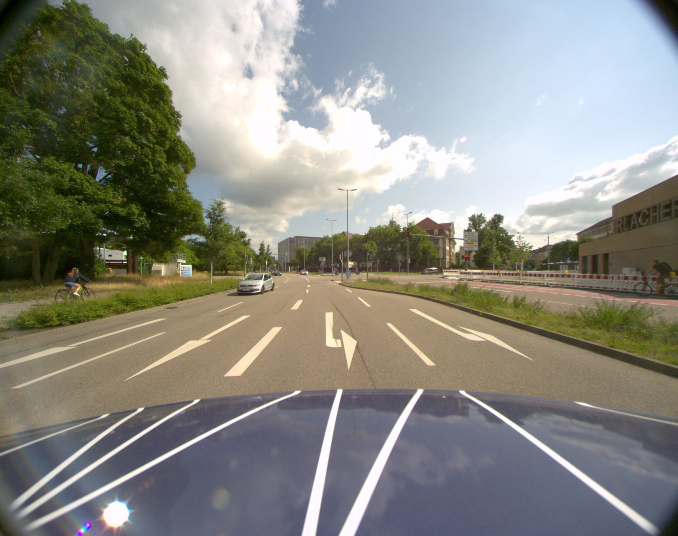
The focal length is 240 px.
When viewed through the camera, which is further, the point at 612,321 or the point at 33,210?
the point at 33,210

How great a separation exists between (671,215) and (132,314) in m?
32.2

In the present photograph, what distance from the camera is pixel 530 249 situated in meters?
28.9

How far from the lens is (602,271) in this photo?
84.4ft

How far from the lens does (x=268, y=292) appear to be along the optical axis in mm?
18153

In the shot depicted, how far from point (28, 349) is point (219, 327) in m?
4.10

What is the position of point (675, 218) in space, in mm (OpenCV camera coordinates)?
(22851, -3544, 16213)

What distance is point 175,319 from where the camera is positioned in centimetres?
886

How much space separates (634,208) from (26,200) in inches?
1419

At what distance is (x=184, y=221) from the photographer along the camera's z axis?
18964 millimetres

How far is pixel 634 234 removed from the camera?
2031 cm

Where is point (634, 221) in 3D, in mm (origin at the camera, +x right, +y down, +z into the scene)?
(25101, -4190, 20285)

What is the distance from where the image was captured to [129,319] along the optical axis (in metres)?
8.85

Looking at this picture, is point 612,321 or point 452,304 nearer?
point 612,321

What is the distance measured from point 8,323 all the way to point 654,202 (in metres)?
36.7

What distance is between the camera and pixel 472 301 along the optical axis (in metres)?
10.1

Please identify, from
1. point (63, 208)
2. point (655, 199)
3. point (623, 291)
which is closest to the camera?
point (63, 208)

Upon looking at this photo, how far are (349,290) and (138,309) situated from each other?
1236 cm

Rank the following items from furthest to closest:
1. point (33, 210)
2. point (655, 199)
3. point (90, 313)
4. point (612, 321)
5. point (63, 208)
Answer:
point (655, 199)
point (90, 313)
point (63, 208)
point (33, 210)
point (612, 321)

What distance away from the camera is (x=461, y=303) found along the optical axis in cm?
994

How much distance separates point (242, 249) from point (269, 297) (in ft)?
140

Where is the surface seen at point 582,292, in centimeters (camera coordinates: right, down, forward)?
(1518, 138, 1490)

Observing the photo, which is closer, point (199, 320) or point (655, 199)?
point (199, 320)
